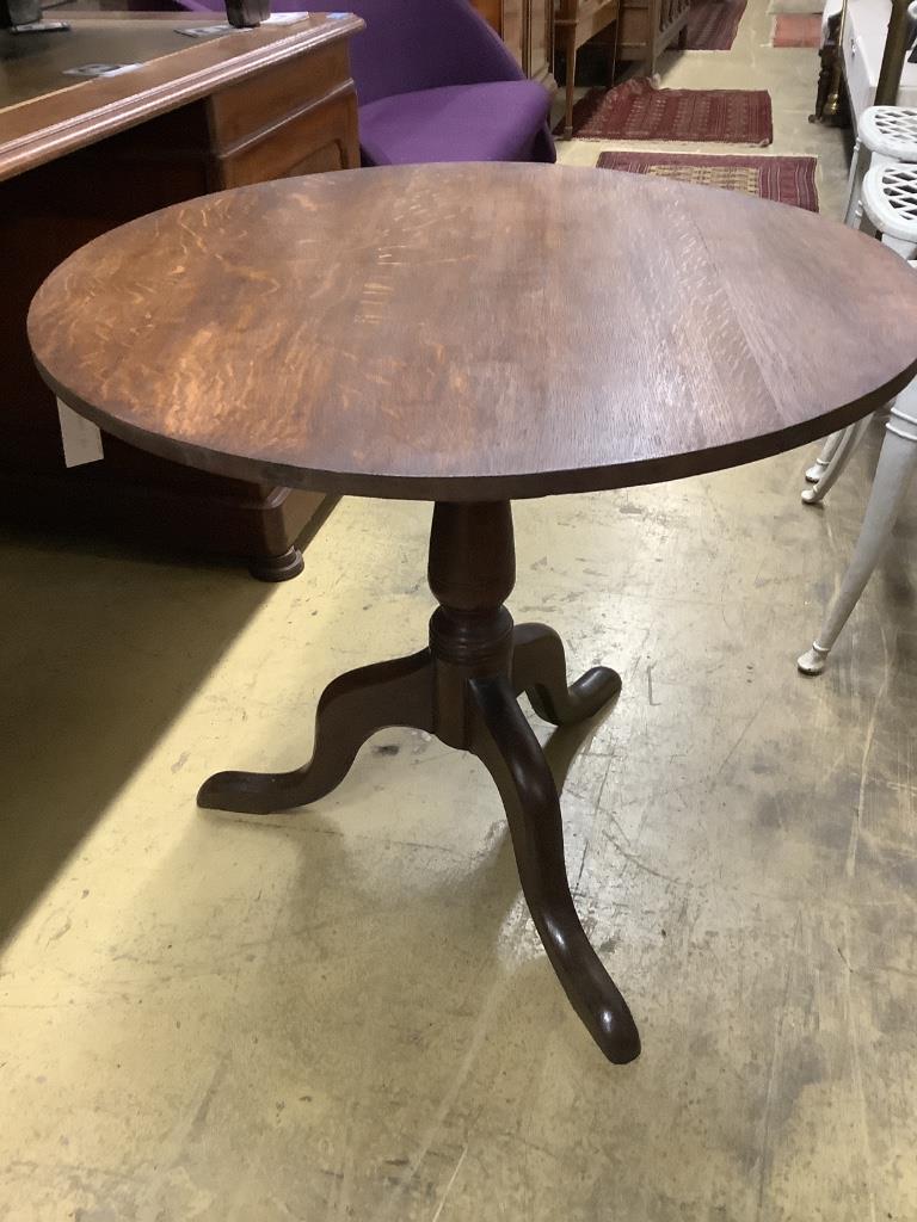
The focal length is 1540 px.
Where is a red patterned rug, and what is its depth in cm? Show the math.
Pixel: (728, 172)
Endpoints: (599, 155), (814, 185)
Size in pixels = sqrt((814 - 599)**2 + (185 - 155)**2) = 217 px
Physical size ~ 51.1 cm
Depth = focal length * physical size / size in pixels = 1540 * 51.1 / 217 = 362.6 cm
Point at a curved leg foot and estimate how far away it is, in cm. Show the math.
Pixel: (546, 865)
Endpoints: (482, 682), (615, 1063)
Size in pixels = sqrt((615 - 482)**2 + (1063 - 682)**2) = 404 px
Physical size ~ 39.3 cm
Depth = focal length * physical size / size in pixels = 1540 * 39.3 / 404 = 149.8 cm
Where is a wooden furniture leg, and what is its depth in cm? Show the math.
Pixel: (477, 726)
Endpoints: (434, 511), (609, 1059)
Size in pixels = sqrt((609 - 434)**2 + (1059 - 511)**2) = 575 px
Physical size ~ 56.7 cm
Depth = focal length * physical size / size in pixels = 1540 * 56.7 / 575 = 151.9 cm
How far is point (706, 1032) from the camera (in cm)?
148.5
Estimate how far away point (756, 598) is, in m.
1.991
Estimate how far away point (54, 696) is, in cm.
185.2
